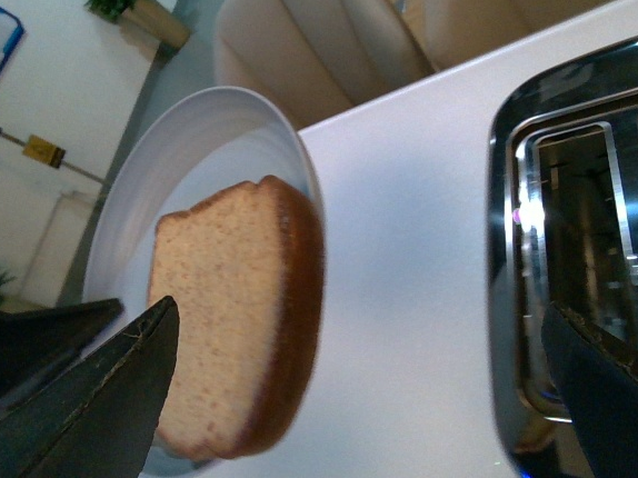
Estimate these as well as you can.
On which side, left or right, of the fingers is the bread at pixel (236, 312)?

Left.

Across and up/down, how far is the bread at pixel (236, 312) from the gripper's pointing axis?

Left: 4.4 cm and down: 5.7 cm.

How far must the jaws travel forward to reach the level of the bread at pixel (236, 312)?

About 6.3 cm.

